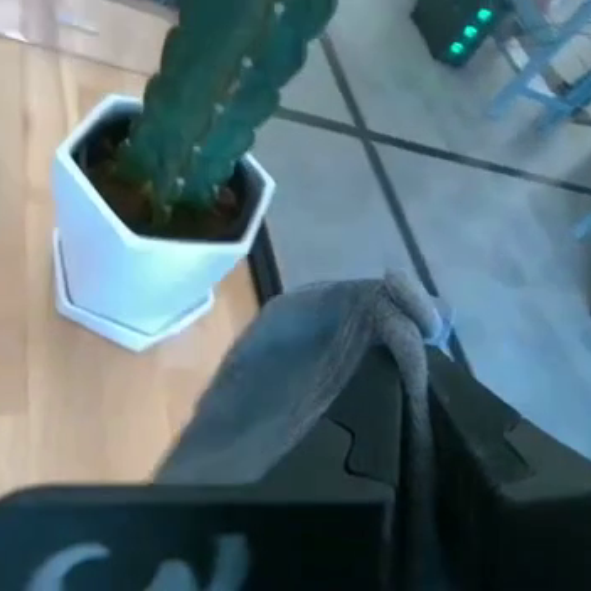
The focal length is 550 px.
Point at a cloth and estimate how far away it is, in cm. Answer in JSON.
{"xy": [298, 352], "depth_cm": 12.5}
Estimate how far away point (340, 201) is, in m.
1.996
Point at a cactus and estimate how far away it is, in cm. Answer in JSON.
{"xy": [234, 49], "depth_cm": 26.9}
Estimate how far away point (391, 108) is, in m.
2.551
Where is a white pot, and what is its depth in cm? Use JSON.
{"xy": [137, 280], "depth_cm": 34.5}
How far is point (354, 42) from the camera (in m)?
2.729
